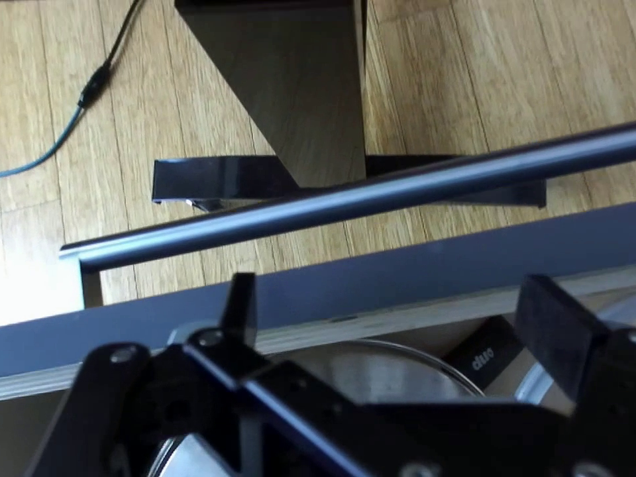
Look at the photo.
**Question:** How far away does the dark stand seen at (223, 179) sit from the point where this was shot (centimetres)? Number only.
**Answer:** 77

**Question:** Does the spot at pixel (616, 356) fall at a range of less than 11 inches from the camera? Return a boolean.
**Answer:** true

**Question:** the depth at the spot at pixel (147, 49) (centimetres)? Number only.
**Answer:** 95

